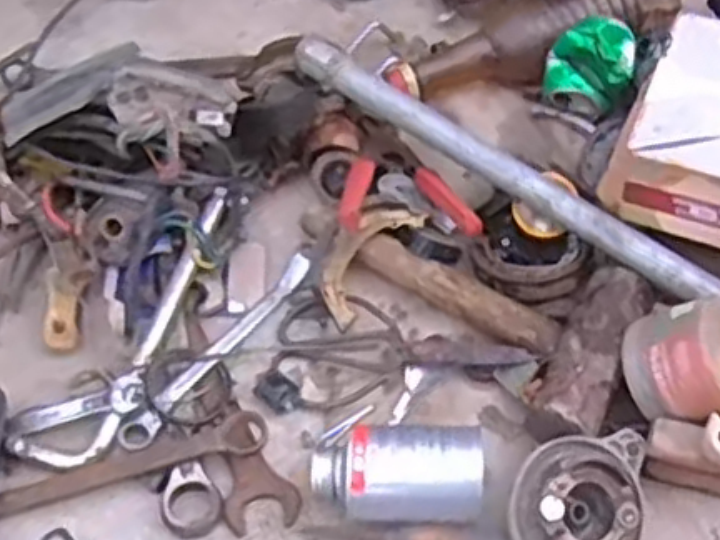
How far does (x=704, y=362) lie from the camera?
65.8 centimetres

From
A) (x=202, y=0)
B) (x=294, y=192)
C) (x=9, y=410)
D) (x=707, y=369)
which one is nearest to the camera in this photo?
(x=707, y=369)

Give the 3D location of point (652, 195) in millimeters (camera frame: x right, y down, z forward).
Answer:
(217, -55, 736)

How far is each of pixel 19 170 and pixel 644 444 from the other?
0.537m

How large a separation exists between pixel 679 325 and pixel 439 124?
0.820 ft

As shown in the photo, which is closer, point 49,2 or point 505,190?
point 505,190

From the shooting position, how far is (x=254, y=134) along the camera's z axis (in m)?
0.854

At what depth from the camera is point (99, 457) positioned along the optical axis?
2.381ft

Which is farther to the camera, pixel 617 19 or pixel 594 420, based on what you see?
pixel 617 19

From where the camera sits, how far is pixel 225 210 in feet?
2.631

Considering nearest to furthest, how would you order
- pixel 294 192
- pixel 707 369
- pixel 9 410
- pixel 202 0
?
pixel 707 369 → pixel 9 410 → pixel 294 192 → pixel 202 0

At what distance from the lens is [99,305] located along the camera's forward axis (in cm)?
78.2

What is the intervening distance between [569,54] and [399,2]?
205 millimetres

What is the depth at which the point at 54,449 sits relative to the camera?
28.58 inches

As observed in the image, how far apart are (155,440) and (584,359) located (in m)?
0.308

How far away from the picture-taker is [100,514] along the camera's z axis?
2.336 feet

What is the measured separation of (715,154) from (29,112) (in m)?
0.514

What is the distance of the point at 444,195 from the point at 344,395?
174 mm

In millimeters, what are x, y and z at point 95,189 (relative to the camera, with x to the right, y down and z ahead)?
(-209, -64, 824)

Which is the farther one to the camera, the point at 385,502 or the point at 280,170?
the point at 280,170

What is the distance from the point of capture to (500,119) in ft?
3.015

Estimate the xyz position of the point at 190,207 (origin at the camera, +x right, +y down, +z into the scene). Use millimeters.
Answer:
(-127, -47, 779)

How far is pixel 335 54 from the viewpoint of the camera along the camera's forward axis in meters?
0.834
